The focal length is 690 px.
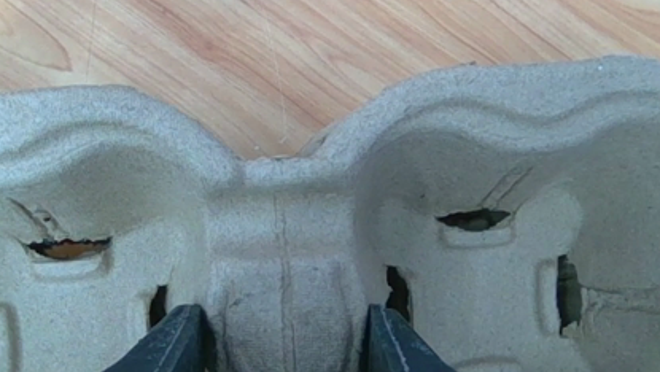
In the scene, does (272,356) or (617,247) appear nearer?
(272,356)

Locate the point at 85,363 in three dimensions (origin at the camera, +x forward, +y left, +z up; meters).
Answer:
(0.177, 0.066, -0.048)

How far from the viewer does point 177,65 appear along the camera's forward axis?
0.733ft

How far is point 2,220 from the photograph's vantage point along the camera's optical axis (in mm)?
164

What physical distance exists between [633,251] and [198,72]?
0.457 feet

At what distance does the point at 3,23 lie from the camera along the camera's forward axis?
8.48 inches

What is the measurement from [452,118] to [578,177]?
46mm

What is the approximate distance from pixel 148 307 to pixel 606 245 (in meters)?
0.121

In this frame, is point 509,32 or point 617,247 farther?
point 509,32

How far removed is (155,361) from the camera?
10.5cm

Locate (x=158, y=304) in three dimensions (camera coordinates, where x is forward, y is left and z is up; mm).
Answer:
(178, 46, -32)

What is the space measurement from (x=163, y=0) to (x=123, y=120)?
9.7 cm

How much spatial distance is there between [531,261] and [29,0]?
173 millimetres

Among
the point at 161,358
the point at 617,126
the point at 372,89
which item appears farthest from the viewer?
the point at 372,89

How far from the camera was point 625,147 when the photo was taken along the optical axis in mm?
162

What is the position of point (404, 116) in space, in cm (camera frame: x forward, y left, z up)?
(14.6, -1.5, 1.4)

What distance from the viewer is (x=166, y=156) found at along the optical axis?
0.142m

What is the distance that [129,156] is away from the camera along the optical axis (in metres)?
0.145

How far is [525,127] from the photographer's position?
0.501 ft

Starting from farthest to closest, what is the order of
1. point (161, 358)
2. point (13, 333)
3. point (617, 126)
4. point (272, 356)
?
point (13, 333) > point (617, 126) > point (272, 356) > point (161, 358)

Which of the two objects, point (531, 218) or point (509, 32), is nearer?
point (531, 218)

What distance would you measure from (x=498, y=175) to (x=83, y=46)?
0.137m

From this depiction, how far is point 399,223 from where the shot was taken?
17.9 centimetres
